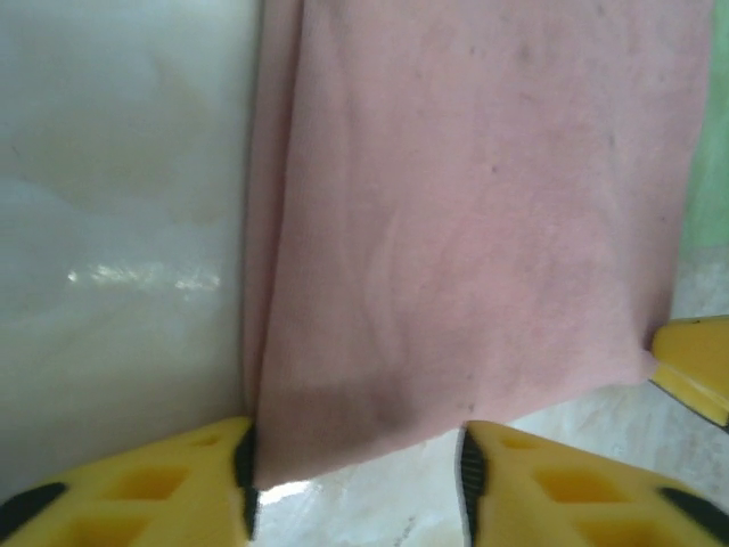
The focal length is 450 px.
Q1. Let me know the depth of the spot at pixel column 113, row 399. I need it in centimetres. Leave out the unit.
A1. 7.8

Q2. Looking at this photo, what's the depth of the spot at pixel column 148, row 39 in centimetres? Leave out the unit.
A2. 7.7

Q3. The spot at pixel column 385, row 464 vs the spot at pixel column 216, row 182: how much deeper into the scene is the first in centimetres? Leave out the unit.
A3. 3.8

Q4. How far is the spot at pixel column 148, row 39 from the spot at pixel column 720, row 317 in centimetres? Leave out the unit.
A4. 22.6

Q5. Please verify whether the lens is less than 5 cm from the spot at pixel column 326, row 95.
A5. no

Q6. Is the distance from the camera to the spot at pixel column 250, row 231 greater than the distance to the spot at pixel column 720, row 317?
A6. no

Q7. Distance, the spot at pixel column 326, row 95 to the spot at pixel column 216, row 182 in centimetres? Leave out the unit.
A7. 3.0

